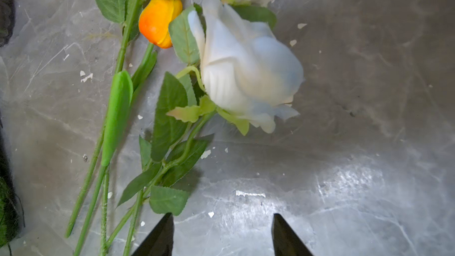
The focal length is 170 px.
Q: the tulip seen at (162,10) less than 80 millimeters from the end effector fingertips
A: No
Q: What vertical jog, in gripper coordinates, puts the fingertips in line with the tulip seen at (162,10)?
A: Up: 0.106 meters.
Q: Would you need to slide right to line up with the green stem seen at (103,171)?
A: No
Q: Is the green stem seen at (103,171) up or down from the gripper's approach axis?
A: Down.
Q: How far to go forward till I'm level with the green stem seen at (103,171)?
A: Approx. 0.095 meters.
